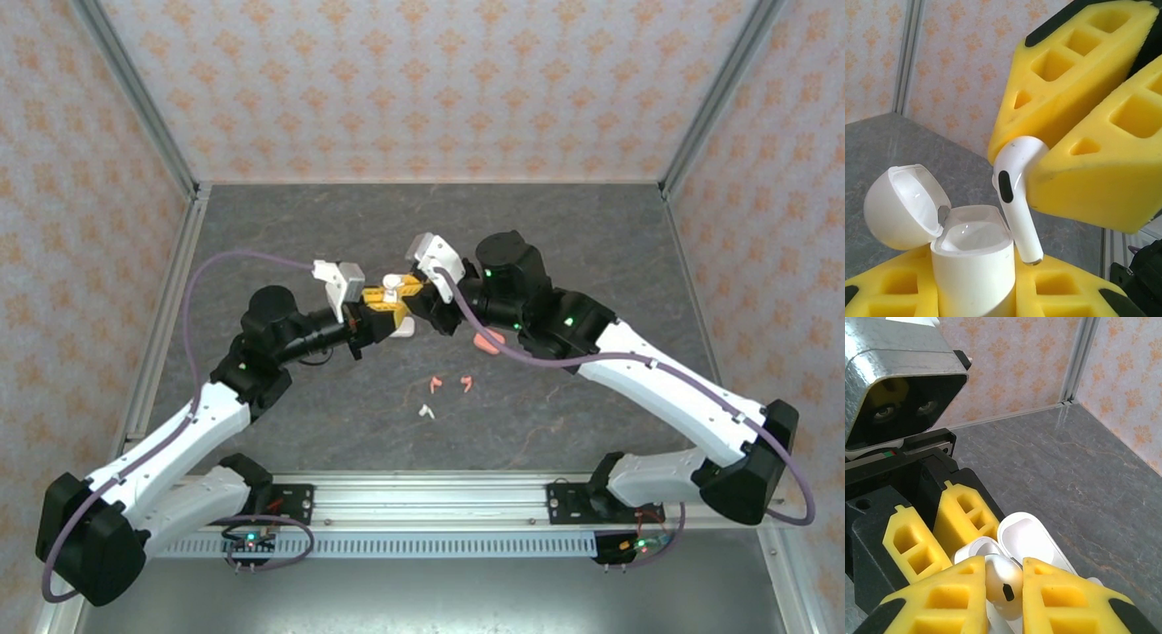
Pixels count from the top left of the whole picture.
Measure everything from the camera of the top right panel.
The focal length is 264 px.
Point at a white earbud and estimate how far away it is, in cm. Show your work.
Position in the image: (1017, 194)
Edges: (1016, 245), (1021, 137)
Size in pixels = sqrt((1021 - 1016)^2 + (245 - 137)^2) = 108 px
Physical size ≈ 2.8 cm
Depth = focal length * physical size / size in pixels = 264 * 2.8 / 108 = 6.8 cm
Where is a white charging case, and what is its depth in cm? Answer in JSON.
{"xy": [970, 267], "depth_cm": 5.7}
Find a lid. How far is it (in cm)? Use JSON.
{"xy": [906, 207], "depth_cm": 5.7}
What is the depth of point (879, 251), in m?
0.41
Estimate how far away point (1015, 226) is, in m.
0.06
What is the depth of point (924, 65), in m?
0.82
